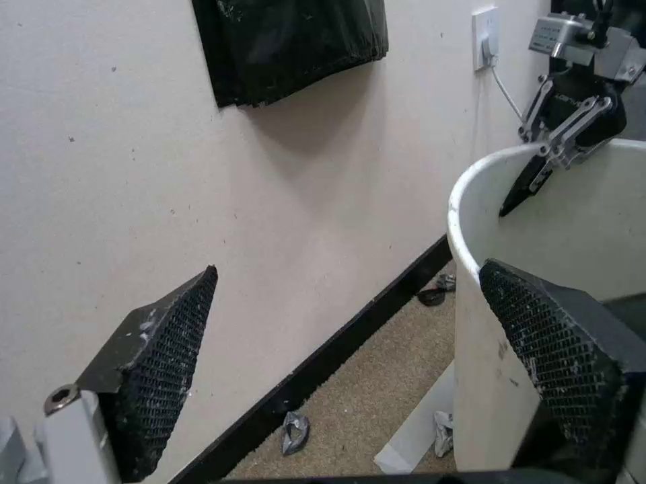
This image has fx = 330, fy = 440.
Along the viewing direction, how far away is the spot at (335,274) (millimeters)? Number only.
611
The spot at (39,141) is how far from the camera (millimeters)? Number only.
337
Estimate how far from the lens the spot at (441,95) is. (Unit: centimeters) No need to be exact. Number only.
69
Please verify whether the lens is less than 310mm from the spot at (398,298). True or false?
False.
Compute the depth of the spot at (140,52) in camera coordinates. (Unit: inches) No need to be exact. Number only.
15
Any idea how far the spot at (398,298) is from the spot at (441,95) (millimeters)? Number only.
338
